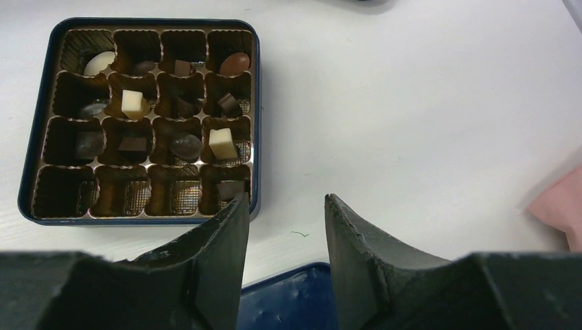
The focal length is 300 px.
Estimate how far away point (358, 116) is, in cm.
31.6
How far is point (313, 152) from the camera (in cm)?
30.5
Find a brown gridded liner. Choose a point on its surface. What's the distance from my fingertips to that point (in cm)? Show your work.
Where the fingertips would meet: pixel (286, 199), depth ≈ 15.0 cm
Brown gridded liner: pixel (150, 185), depth ≈ 25.1 cm
Ahead = object depth - fingertip depth = 25.1 - 15.0 = 10.1 cm
Right of the fingertips ≈ -11.6 cm
Down from the fingertips ≈ 0.0 cm
Straight-line distance = sqrt(ahead^2 + right^2 + down^2) = sqrt(10.1^2 + (-11.6)^2 + 0.0^2) = 15.4 cm
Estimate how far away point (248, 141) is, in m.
0.297
